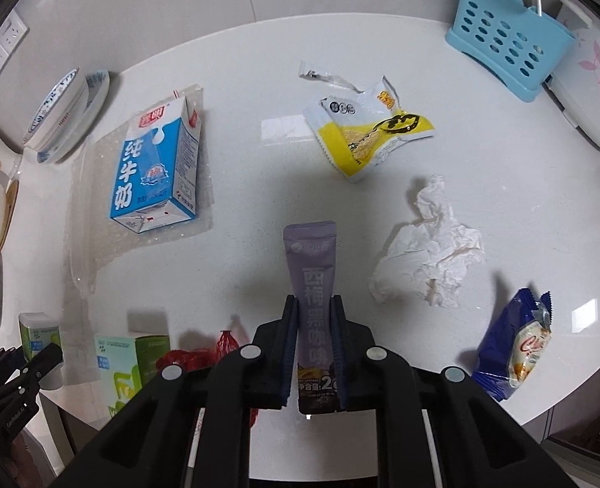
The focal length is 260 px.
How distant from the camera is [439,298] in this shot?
0.513 feet

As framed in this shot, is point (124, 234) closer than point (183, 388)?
No

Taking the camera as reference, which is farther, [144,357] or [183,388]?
[144,357]

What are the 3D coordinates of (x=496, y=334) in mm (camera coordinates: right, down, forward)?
(144, 68, 139)

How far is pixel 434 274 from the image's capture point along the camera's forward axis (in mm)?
156

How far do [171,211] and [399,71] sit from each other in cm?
26.8

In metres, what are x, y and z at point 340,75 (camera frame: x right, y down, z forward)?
(0.040, -0.178, 0.225)

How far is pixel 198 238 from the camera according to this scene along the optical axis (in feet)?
0.644

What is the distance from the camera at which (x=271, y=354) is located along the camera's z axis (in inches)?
3.03

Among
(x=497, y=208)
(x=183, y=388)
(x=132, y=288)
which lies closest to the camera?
(x=183, y=388)

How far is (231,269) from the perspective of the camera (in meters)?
0.186

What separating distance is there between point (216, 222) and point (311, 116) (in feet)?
0.373

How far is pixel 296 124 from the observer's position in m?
0.213

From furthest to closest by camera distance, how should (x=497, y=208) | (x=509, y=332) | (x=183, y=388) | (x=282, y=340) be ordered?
1. (x=497, y=208)
2. (x=509, y=332)
3. (x=282, y=340)
4. (x=183, y=388)

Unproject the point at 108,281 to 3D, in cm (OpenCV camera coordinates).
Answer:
(-19.0, 3.8, 19.9)

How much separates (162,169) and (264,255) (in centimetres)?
10.1

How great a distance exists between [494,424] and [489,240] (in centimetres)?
17.3

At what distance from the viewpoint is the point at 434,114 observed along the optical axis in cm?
20.1

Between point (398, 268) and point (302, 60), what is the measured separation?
0.248 meters

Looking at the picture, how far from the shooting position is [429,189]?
151 millimetres

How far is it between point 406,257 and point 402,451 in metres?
0.134

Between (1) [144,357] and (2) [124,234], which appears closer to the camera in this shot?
(1) [144,357]

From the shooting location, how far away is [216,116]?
228mm
